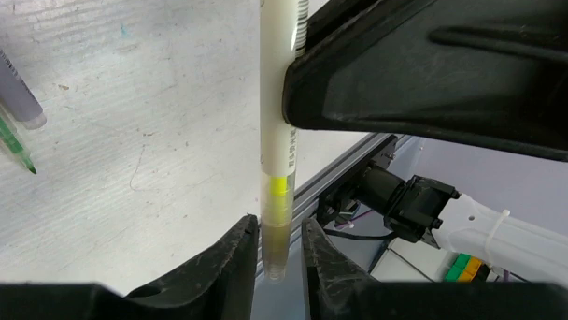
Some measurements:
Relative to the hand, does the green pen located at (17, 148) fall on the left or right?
Left.
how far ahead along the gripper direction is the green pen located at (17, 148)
About 0.034 metres.
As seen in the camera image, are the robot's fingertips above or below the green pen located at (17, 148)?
Below.
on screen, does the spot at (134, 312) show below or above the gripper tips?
Below.
